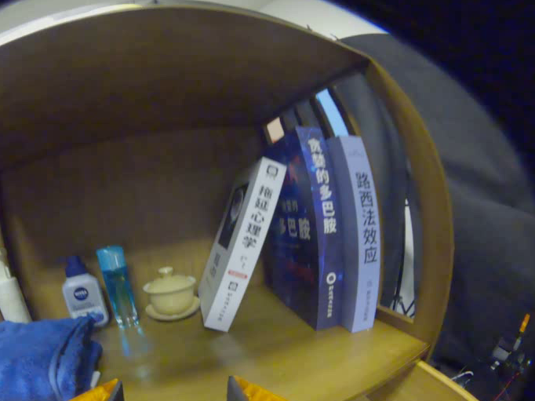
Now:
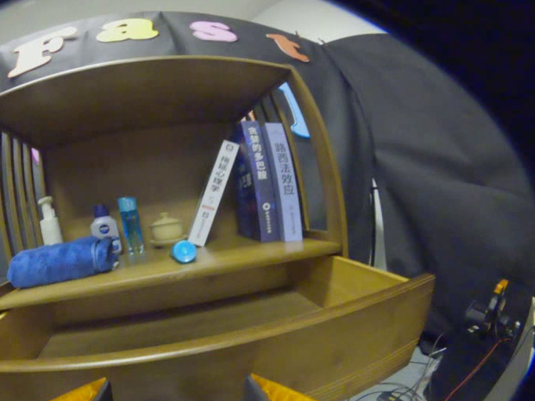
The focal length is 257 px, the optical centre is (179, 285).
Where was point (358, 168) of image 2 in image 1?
[393, 186]
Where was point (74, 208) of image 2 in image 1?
[42, 254]
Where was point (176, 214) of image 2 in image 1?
[184, 267]
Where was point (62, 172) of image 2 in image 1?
[23, 202]
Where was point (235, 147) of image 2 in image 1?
[281, 171]
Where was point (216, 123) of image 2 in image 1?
[236, 128]
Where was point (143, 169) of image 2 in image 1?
[136, 197]
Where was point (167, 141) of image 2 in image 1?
[169, 154]
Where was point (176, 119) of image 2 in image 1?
[182, 122]
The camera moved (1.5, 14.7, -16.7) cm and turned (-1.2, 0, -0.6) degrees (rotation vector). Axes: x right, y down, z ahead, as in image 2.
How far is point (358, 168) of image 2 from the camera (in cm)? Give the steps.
Match in image 1: (393, 186)
Lens distortion: too large to triangulate
Depth by eye ≈ 73.2 cm
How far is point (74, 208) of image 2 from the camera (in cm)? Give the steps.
Match in image 1: (42, 254)
Lens distortion: too large to triangulate
Depth by eye ≈ 58.4 cm
